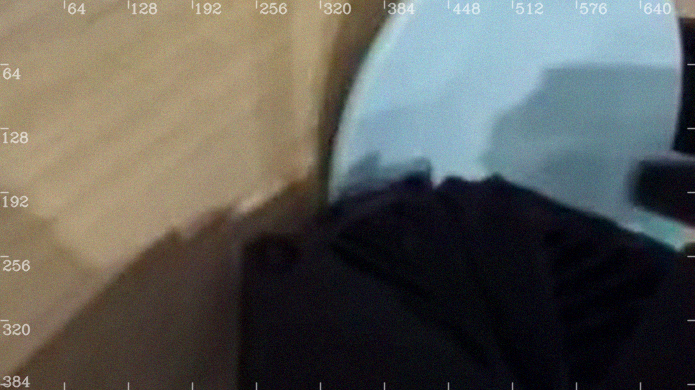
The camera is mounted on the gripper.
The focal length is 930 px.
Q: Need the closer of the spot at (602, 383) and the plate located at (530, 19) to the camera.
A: The spot at (602, 383).
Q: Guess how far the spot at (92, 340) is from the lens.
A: 14.2 centimetres.
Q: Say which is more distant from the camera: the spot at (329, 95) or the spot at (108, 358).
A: The spot at (329, 95).
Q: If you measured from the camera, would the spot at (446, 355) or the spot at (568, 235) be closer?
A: The spot at (446, 355).
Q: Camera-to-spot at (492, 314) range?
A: 15.9 centimetres.
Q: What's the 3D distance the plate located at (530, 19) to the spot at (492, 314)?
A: 7.4 centimetres.
